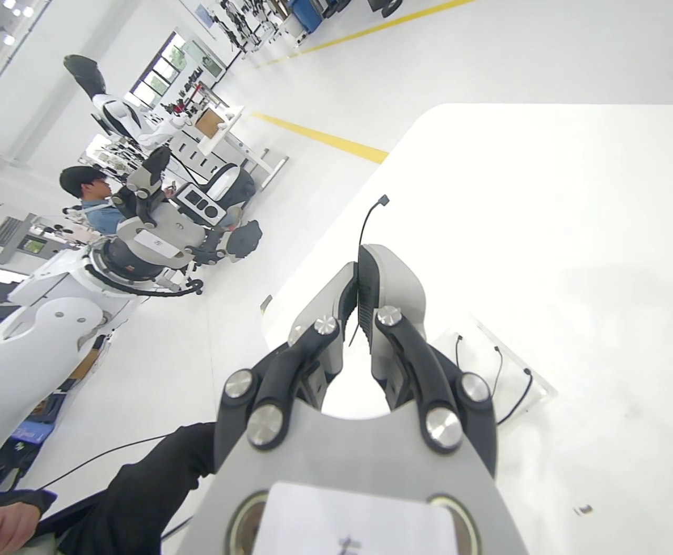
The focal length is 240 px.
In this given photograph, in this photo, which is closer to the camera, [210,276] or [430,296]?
[430,296]

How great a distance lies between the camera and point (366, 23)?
9.617 ft

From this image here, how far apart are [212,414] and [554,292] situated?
1.914 m

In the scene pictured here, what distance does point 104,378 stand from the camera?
9.110ft

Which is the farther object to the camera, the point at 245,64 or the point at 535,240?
the point at 245,64

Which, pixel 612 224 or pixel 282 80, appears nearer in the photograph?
pixel 612 224

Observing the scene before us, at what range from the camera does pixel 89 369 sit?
124.28 inches

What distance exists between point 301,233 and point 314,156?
883 mm

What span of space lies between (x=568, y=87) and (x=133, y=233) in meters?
1.664

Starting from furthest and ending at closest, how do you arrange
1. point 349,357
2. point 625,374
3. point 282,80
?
point 282,80, point 349,357, point 625,374

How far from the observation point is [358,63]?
256.1cm

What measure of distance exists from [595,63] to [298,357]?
5.724 feet

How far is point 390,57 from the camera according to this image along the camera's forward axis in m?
2.207

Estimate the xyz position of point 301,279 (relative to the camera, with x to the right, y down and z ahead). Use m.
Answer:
(-0.114, 0.042, 0.482)

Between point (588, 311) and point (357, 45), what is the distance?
12.016 ft

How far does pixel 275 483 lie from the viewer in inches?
1.76

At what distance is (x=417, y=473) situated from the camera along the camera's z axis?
0.049 m

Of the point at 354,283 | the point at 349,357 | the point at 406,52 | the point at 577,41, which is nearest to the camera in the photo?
the point at 354,283

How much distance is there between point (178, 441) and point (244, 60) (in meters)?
7.361

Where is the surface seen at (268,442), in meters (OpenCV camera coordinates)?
(-0.019, 0.040, 0.051)

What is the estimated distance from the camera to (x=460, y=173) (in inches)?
14.70

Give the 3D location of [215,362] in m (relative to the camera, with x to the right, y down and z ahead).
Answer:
(-1.033, 0.750, 1.707)

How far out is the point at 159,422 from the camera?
176.3cm
